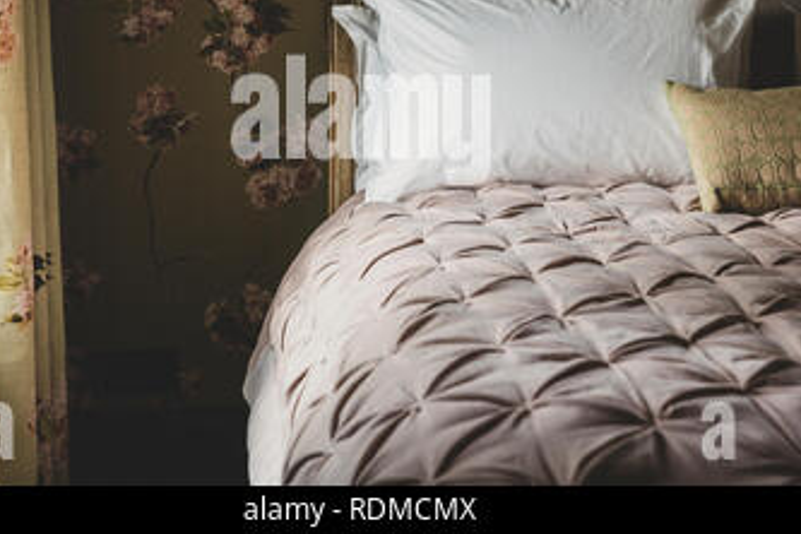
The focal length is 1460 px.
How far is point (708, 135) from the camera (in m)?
2.472
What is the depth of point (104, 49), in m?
2.940
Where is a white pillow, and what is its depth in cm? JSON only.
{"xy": [542, 80], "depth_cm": 260.7}
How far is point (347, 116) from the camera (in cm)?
292.1
